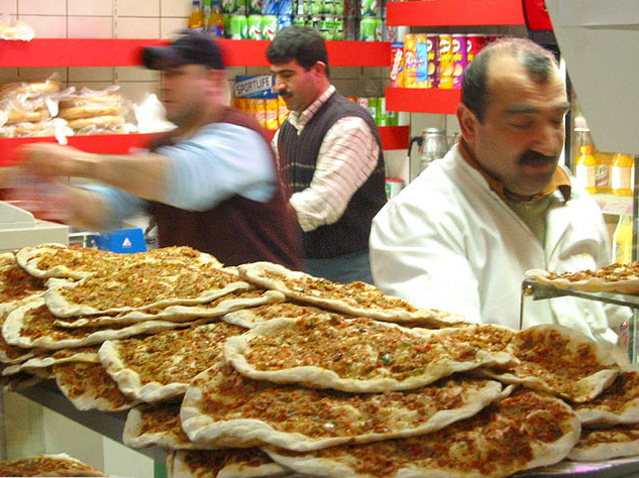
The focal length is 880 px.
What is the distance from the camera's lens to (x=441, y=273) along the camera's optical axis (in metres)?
2.20

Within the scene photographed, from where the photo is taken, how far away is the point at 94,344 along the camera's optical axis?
63.3 inches

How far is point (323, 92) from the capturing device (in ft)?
11.7

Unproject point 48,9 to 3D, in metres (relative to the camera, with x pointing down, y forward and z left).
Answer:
(-1.29, 4.93, 1.52)

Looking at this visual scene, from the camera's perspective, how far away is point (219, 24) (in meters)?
5.12

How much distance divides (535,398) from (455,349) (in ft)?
0.46

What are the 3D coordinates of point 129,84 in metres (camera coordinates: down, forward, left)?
(-0.91, 5.15, 1.11)

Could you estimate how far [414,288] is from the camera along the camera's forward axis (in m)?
2.22

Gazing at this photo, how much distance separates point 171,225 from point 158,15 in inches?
122

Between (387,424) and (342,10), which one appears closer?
(387,424)

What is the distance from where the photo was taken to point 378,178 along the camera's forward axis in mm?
3593

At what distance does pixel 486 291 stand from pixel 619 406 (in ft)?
3.32

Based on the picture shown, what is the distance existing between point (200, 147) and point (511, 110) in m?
0.81

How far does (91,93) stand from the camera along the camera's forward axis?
471 cm

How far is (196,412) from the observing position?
1243 mm

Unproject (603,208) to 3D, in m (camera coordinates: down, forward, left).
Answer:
(-0.13, 3.69, -1.19)

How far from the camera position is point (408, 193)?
94.4 inches

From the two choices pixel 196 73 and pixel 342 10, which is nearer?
pixel 196 73

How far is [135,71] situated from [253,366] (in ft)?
13.7

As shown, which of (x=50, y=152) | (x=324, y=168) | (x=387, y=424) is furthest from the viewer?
(x=324, y=168)

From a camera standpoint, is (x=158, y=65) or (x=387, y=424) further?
(x=158, y=65)

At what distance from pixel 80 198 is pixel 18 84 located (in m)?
2.35

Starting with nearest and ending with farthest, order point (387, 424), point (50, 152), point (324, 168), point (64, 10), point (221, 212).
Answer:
point (387, 424), point (50, 152), point (221, 212), point (324, 168), point (64, 10)
